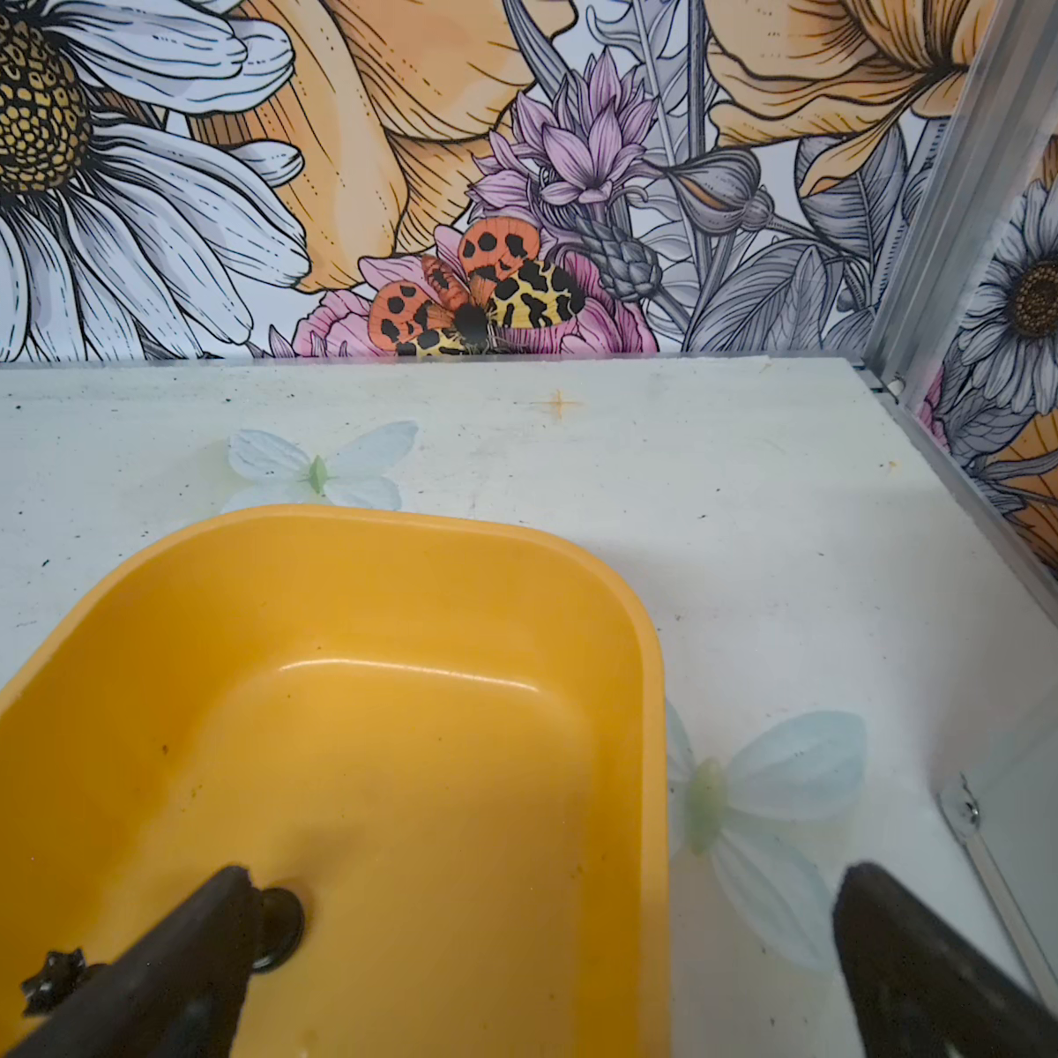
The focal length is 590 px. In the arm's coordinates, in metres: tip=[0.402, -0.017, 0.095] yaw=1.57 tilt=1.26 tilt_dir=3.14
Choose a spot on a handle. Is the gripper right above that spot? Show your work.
Handle: pixel (280, 930)
Going straight down, the gripper lands at: (541, 1019)
Error right in the image ≈ -0.071 m
Error up in the image ≈ 0.018 m
Image right, in the arm's axes = (cos(yaw), sin(yaw)) = (cos(1.57), sin(1.57)) = (0.001, 1.000)
Image up, in the arm's axes = (-sin(yaw), cos(yaw)) = (-1.000, 0.001)
Move = error right · image right + error up · image up = -0.071 · (0.001, 1.000) + 0.018 · (-1.000, 0.001) = (-0.018, -0.071) m
New position = tip + move = (0.402, -0.017) + (-0.018, -0.071) = (0.384, -0.088) m
Length of the move = √((-0.018)² + (-0.071)²) = 0.073 m
Lined up (within 0.02 m)? 0.073 ≥ 0.02, so no
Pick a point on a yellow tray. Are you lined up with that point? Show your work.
Yellow tray: pixel (356, 731)
Going straight down, the gripper lands at: (541, 1019)
Error right in the image ≈ -0.065 m
Error up in the image ≈ 0.078 m
Image right, in the arm's axes = (cos(yaw), sin(yaw)) = (cos(1.57), sin(1.57)) = (0.001, 1.000)
Image up, in the arm's axes = (-sin(yaw), cos(yaw)) = (-1.000, 0.001)
Move = error right · image right + error up · image up = -0.065 · (0.001, 1.000) + 0.078 · (-1.000, 0.001) = (-0.078, -0.065) m
New position = tip + move = (0.402, -0.017) + (-0.078, -0.065) = (0.324, -0.082) m
Length of the move = √((-0.078)² + (-0.065)²) = 0.102 m
Lined up (within 0.02 m)? 0.102 ≥ 0.02, so no
